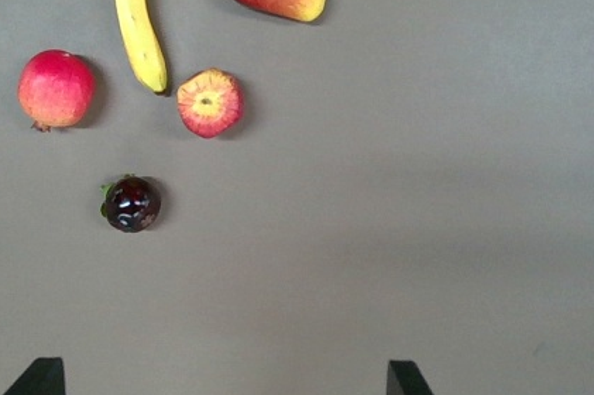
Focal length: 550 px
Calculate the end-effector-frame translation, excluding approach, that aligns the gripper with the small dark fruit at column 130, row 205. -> left by 127 mm, up by 2 mm
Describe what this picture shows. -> Several fruits, including a banana and a dark shiny one, lie on a plain grey surface, with two dark gripper fingers at the bottom edge.
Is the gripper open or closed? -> The gripper is open.
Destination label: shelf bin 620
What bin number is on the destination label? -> Bin 620.
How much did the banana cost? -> Can't tell from the photo.
